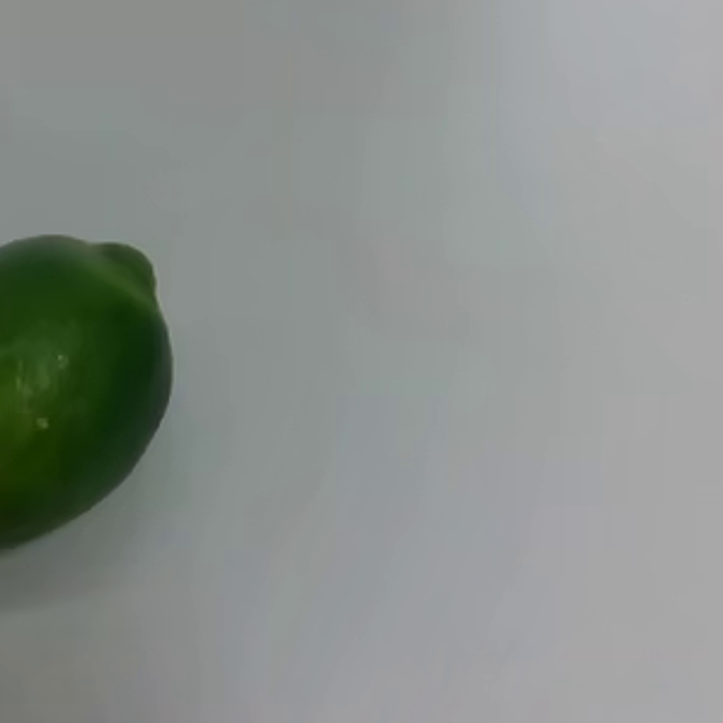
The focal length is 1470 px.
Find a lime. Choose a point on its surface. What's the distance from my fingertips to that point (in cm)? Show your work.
Where the fingertips would meet: pixel (279, 569), depth ~ 12.0 cm
Lime: pixel (10, 392), depth ~ 33.5 cm
Ahead = object depth - fingertip depth = 33.5 - 12.0 = 21.5 cm
Right of the fingertips ~ -5.7 cm
Down from the fingertips ~ 1.3 cm
Distance = sqrt(ahead**2 + right**2 + down**2) = sqrt(21.5**2 + (-5.7)**2 + 1.3**2) = 22.3 cm
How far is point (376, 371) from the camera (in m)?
0.407
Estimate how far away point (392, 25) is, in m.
0.474
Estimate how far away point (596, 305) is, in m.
0.419
